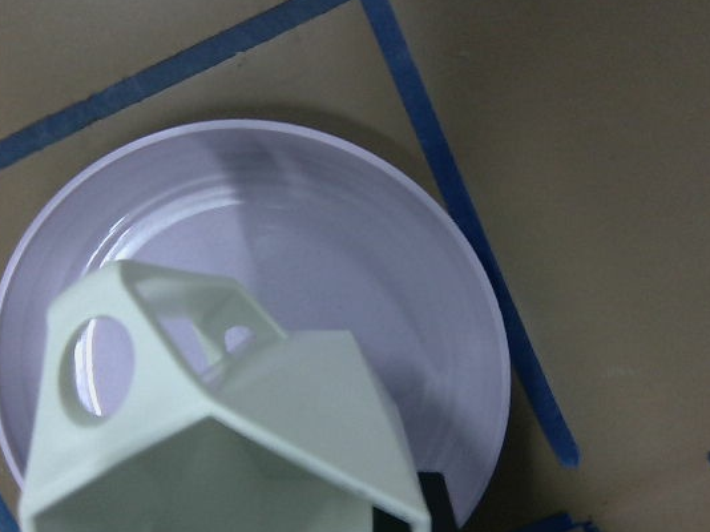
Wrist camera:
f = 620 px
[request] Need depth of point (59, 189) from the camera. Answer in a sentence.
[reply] I'd estimate 25.1cm.
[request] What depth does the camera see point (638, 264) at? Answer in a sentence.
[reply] It's about 24.7cm away.
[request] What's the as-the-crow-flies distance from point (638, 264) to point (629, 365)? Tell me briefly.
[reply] About 4.3cm, straight-line.
